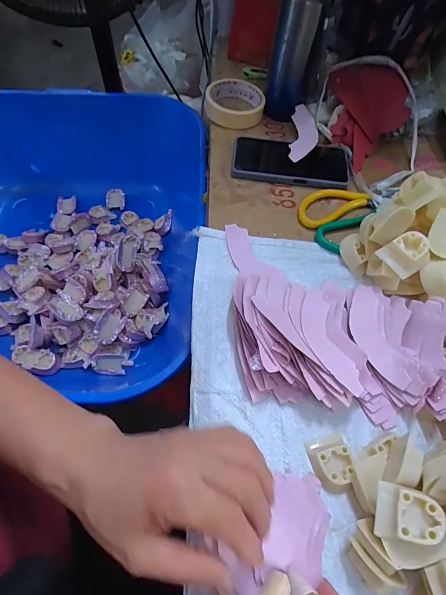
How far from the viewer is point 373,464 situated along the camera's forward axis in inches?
11.59

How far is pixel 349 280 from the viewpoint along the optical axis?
412mm

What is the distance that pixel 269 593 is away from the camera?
23.5 centimetres

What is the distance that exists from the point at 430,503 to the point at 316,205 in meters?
0.351

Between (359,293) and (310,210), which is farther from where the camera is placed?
(310,210)

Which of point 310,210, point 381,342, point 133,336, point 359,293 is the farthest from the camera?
point 133,336

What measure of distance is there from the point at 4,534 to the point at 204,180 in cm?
48.2

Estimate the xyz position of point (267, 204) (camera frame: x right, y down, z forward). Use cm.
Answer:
(5.8, -12.2, 46.6)

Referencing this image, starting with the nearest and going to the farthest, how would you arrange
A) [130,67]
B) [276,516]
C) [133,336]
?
[276,516] < [133,336] < [130,67]

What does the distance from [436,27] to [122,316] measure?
61.7 cm

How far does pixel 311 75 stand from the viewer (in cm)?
50.8

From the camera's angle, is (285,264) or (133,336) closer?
(285,264)

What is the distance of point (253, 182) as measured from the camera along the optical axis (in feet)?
1.588

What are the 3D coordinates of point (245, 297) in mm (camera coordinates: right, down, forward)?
(22, 0, 353)

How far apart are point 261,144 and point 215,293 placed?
28.2cm

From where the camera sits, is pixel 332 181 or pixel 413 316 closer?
pixel 413 316

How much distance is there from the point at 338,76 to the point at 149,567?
2.005 ft

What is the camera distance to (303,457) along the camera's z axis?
12.28 inches

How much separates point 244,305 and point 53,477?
0.207 meters

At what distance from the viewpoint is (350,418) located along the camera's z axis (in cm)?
33.1

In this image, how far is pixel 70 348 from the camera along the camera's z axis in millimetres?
574

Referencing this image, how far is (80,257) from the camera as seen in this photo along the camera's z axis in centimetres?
66.9

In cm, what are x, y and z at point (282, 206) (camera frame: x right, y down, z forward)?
(7.9, -12.0, 46.7)
